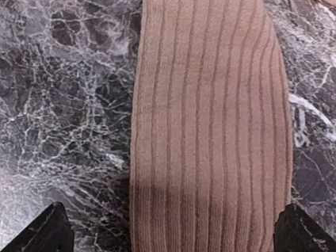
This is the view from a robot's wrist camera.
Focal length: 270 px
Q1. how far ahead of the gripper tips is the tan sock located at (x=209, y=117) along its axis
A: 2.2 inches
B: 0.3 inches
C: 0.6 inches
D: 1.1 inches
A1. A

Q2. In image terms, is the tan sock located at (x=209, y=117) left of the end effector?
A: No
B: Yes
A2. A

